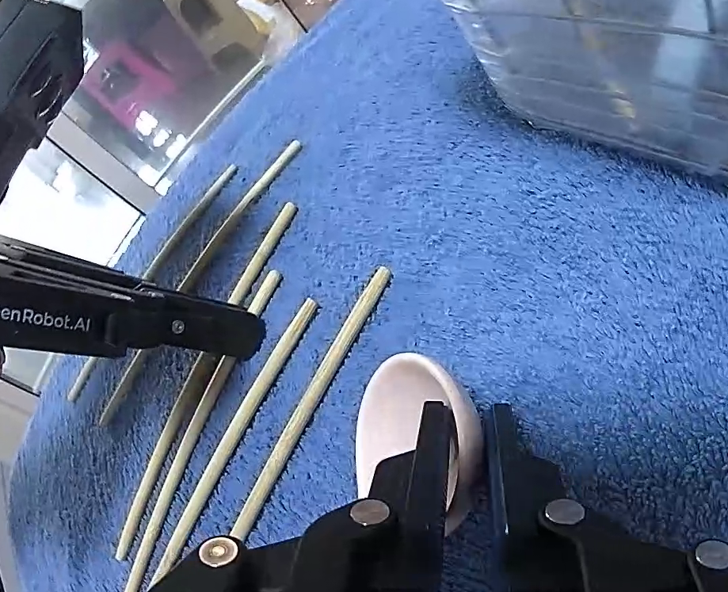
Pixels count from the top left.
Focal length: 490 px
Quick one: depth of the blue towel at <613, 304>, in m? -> 0.123m
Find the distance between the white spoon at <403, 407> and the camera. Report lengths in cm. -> 12.0cm
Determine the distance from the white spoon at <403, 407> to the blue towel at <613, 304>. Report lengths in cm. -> 6.4cm
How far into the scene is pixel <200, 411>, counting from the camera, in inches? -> 7.8in
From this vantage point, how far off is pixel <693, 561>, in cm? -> 5.3cm
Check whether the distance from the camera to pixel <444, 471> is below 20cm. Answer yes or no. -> Yes
